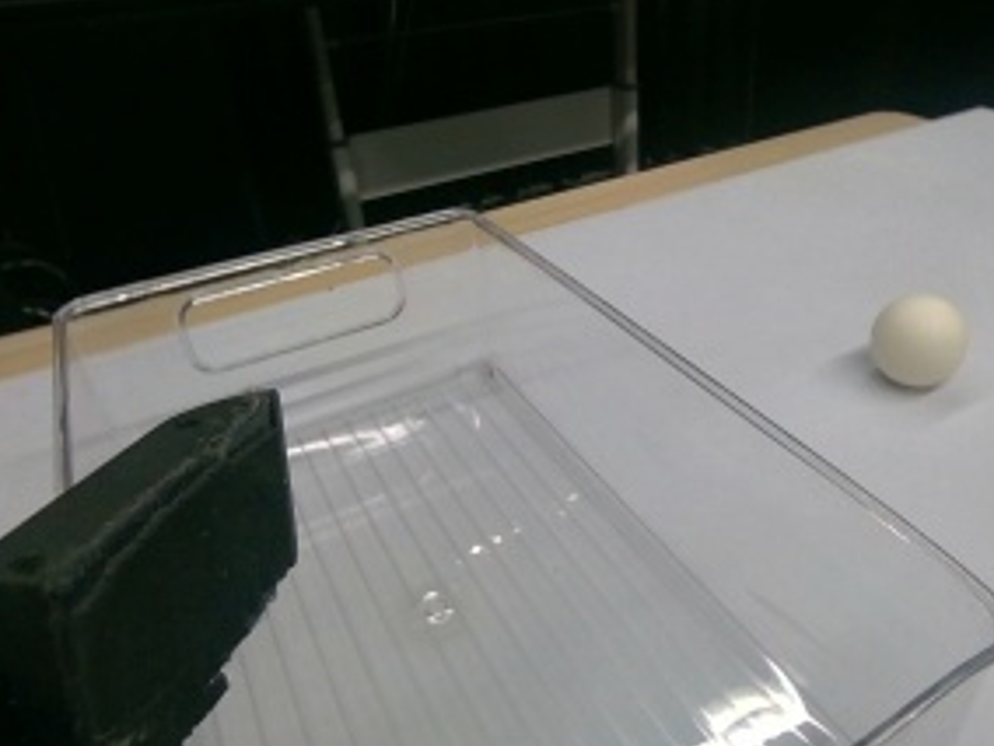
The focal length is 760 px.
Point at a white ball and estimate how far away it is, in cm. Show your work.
Pixel: (922, 337)
Edges: (873, 341), (967, 341)
Size in pixels = 967 − 873 = 94 px
Actual size ≈ 3.8 cm
Depth = focal length × actual size / size in pixels = 760 × 3.8 / 94 = 30.7 cm
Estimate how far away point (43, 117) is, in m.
1.282
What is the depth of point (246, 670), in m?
0.229
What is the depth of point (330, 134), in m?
1.588
